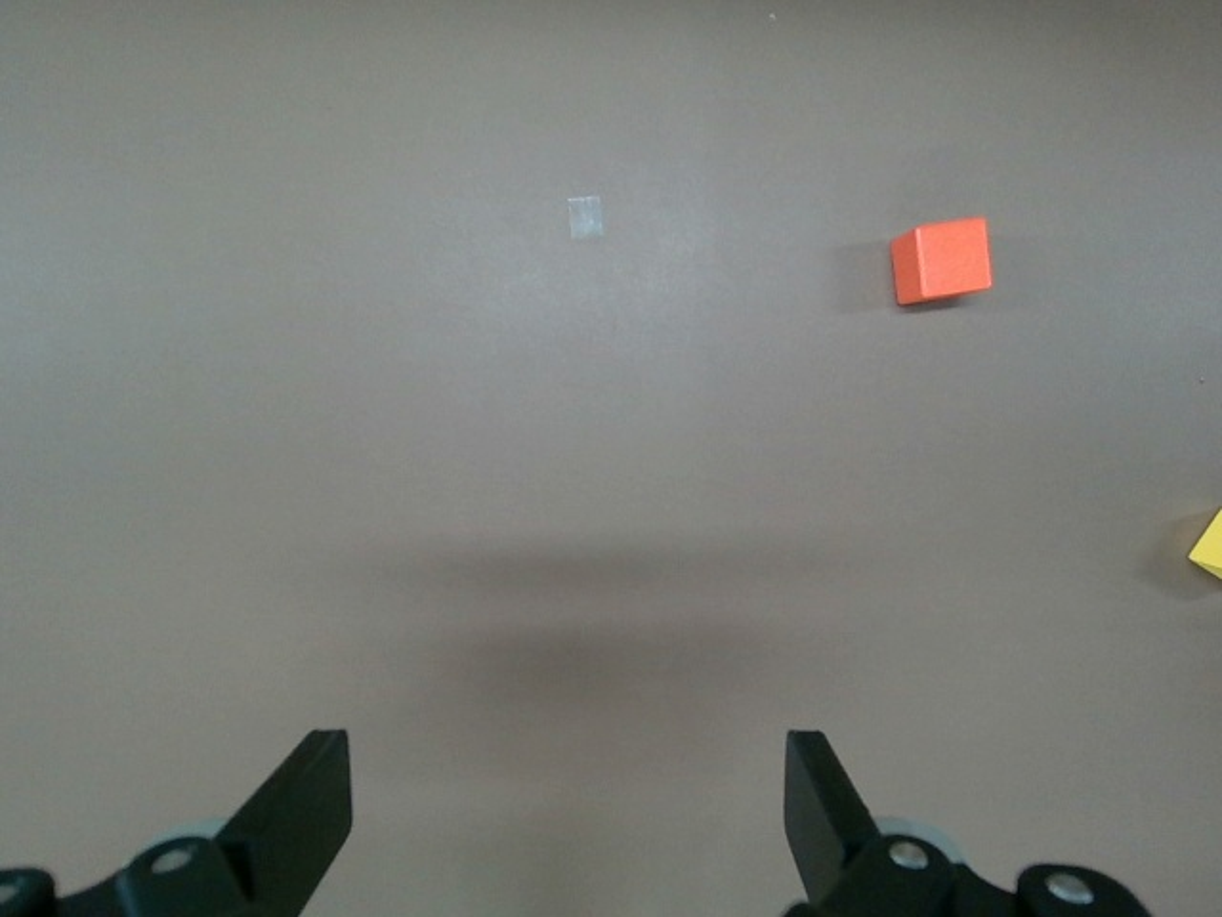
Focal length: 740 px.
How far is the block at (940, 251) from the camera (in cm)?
50.7
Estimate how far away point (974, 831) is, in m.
0.601
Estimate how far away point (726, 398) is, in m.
0.563
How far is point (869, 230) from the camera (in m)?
0.550
